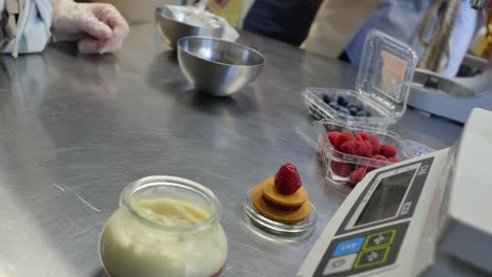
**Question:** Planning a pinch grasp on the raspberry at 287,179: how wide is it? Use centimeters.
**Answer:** 2.0

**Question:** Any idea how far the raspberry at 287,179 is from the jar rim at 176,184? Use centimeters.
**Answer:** 10.8

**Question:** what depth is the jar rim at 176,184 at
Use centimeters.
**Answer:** 52.8

